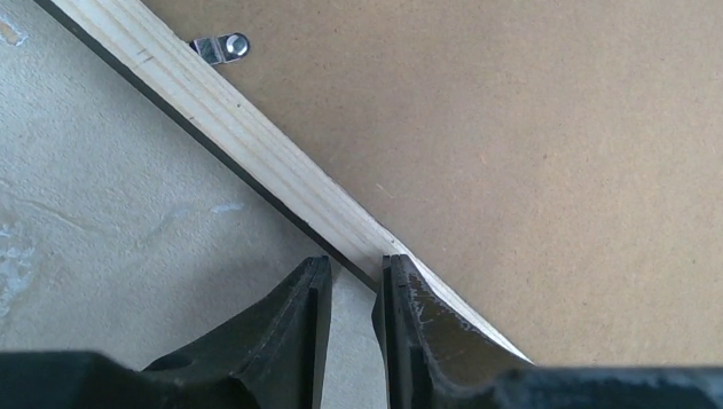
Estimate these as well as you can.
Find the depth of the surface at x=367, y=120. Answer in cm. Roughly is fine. approximately 16 cm
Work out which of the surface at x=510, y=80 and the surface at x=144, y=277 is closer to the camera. the surface at x=144, y=277
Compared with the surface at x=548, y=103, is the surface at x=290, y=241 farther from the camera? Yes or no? no
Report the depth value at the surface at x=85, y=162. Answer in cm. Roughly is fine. approximately 14 cm
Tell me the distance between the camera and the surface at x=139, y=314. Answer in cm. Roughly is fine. approximately 14 cm
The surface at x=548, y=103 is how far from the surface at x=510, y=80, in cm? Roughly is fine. approximately 2 cm
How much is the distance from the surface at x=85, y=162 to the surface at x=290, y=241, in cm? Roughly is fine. approximately 6 cm
